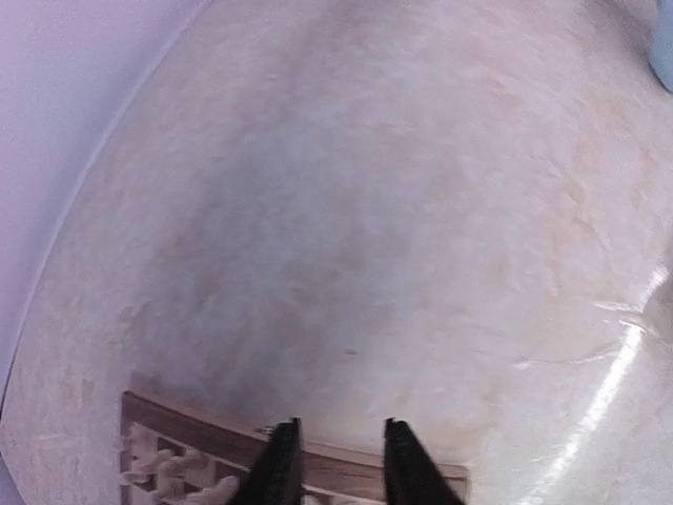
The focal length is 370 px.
Which object has the greater depth, the spot at (448, 118) or the spot at (70, 130)?
Answer:
spot at (70, 130)
Which is at less depth: the spot at (73, 350) or the spot at (325, 221)?
Answer:
spot at (325, 221)
Tell me the distance between the spot at (345, 250) and the spot at (325, 221). Measure in cm. Number only.
Answer:
2.8
